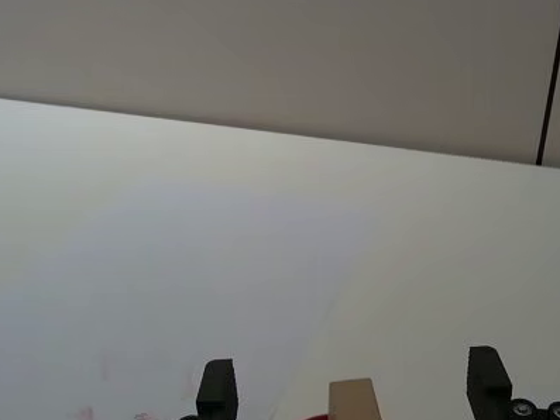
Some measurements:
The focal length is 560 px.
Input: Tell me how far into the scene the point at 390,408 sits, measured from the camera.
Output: about 27.1 cm
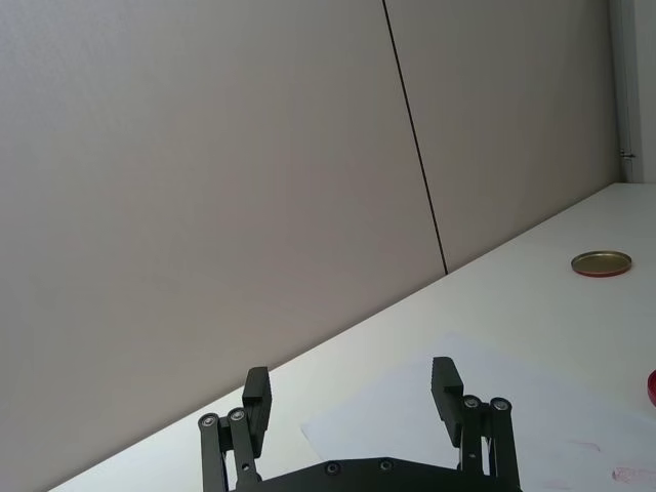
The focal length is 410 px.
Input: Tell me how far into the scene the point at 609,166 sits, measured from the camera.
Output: about 77.6 cm
